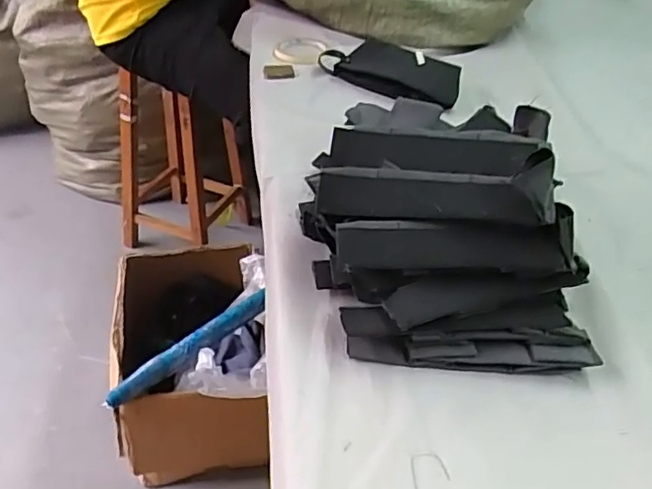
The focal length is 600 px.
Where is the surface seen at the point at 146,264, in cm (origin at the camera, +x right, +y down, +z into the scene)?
(-40.5, 4.4, 134.2)

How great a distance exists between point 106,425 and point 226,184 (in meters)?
0.844

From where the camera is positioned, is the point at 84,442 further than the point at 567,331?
Yes

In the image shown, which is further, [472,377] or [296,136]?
[296,136]

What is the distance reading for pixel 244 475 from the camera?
1.185m

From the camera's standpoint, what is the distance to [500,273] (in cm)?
51.1

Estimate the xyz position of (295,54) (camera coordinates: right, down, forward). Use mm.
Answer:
(-52, -324, 1027)

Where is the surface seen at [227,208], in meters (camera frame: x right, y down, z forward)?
(-0.297, -0.109, 1.793)

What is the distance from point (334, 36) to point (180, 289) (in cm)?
69.3

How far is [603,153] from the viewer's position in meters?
0.794

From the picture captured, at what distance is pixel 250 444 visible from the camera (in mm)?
1100

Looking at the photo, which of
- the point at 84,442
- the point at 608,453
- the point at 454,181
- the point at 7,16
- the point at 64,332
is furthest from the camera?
the point at 7,16

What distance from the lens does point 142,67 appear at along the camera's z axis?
1.304 m

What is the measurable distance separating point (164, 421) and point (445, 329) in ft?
2.336

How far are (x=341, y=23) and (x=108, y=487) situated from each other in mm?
992

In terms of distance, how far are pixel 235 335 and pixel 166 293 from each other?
30.1 cm

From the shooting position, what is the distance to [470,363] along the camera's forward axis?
492 millimetres

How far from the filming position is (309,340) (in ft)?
1.677

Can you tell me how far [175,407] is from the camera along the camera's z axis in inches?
40.29

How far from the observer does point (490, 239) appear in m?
0.512

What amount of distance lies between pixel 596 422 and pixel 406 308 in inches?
6.37

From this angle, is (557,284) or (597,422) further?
(557,284)

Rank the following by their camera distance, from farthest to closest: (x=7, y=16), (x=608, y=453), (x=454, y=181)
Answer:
(x=7, y=16) > (x=454, y=181) > (x=608, y=453)
